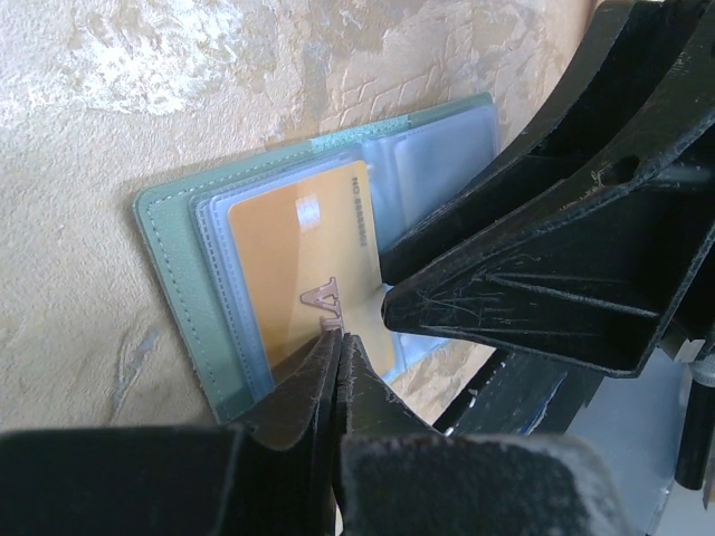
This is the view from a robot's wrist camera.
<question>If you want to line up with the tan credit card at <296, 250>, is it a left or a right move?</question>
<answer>left</answer>
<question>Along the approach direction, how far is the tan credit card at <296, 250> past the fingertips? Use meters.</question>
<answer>0.016</answer>
